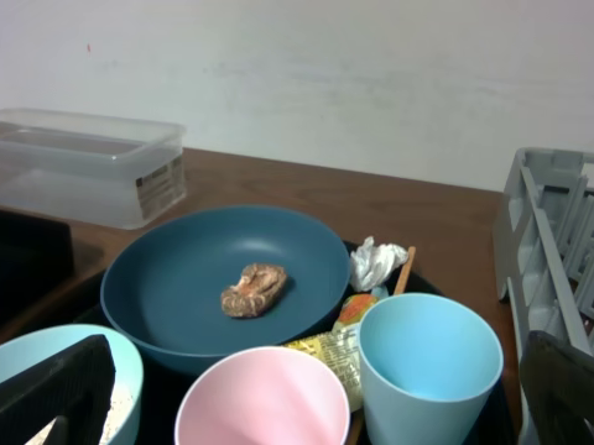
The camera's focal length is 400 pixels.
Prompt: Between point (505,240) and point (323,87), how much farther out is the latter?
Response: My estimate is 0.210 meters.

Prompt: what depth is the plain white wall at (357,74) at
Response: Looks like 0.573 meters.

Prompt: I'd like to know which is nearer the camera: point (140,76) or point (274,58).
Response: The closer one is point (274,58).

